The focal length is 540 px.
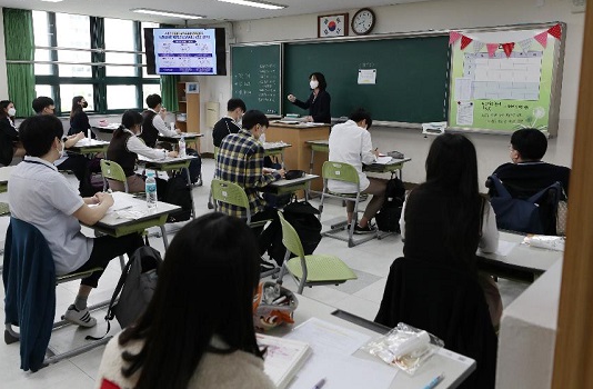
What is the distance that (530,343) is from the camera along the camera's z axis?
60cm

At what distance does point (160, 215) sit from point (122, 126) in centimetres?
265

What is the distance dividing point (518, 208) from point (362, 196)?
9.87 feet

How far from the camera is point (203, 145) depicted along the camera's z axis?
1097 cm

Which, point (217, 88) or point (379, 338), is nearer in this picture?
point (379, 338)

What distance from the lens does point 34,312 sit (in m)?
2.68

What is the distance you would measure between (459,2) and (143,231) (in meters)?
5.55

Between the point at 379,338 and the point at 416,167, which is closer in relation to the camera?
the point at 379,338

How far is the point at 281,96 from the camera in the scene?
30.1 ft

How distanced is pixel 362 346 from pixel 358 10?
7276 millimetres

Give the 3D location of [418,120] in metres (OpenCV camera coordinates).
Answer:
(1.72, -1.05, 7.66)

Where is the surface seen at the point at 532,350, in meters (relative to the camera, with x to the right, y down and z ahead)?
(0.26, 0.17, 0.60)

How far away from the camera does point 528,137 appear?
9.75 feet

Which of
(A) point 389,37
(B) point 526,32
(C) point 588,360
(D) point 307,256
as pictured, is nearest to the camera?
(C) point 588,360

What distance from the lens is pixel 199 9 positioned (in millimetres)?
8604

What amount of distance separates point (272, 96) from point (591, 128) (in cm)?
911

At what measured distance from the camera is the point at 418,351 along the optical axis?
1581mm

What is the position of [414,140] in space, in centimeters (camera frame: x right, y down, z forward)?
(172, -78, 783)

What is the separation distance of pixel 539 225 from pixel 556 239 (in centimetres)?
26

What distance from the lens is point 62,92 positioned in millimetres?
9536

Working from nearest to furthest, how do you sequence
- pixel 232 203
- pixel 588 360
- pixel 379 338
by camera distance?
pixel 588 360, pixel 379 338, pixel 232 203

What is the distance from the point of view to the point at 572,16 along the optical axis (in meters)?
6.25
